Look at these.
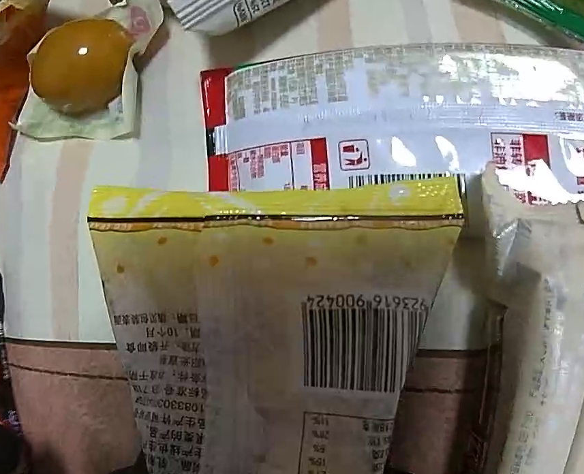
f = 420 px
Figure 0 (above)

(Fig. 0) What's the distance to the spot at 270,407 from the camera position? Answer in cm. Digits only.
7.8
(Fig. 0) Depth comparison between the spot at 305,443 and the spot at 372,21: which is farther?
spot at 372,21
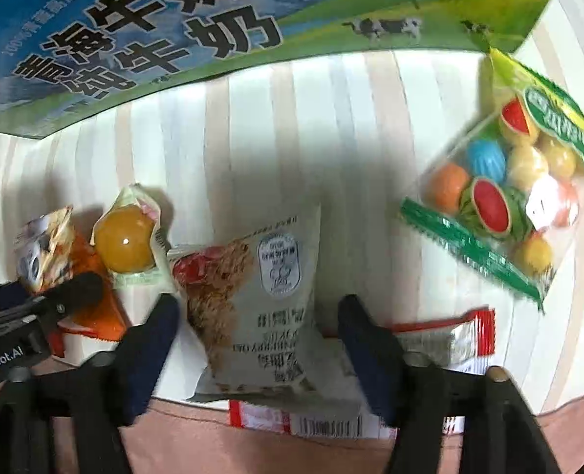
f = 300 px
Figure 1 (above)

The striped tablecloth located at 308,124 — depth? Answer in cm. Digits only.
12.3
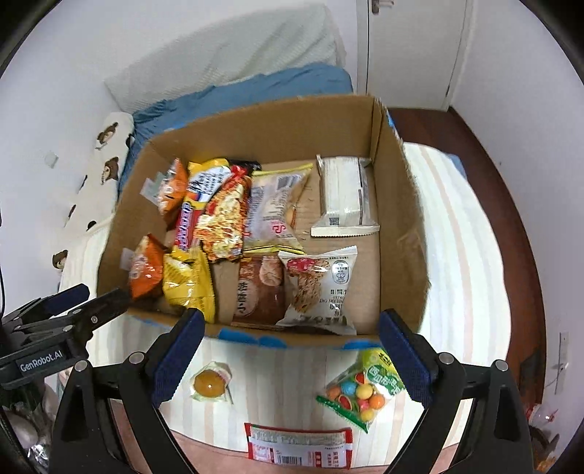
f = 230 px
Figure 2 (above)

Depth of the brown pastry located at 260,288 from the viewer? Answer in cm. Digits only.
25.3
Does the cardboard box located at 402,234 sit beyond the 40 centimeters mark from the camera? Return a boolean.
False
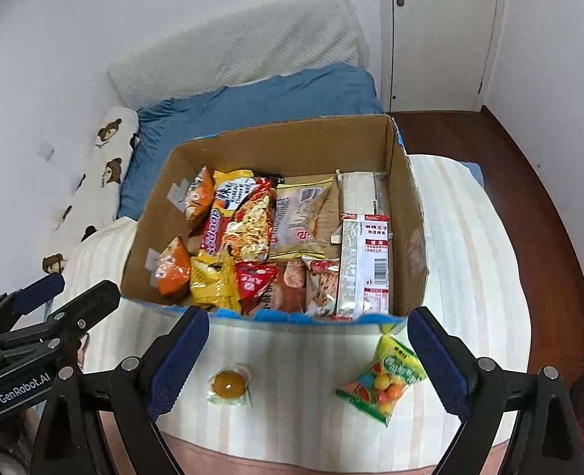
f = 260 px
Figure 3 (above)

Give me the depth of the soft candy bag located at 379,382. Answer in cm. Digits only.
23.6
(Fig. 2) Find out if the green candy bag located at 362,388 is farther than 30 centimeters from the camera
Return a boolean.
False
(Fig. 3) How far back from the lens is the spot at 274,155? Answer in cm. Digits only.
37.7
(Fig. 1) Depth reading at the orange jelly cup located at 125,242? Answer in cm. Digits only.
13.6
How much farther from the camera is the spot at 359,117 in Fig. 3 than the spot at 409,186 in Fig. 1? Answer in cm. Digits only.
18.6
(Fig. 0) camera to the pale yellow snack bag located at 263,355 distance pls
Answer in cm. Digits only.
7.7
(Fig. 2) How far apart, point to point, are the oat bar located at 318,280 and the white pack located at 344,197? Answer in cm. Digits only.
10.0
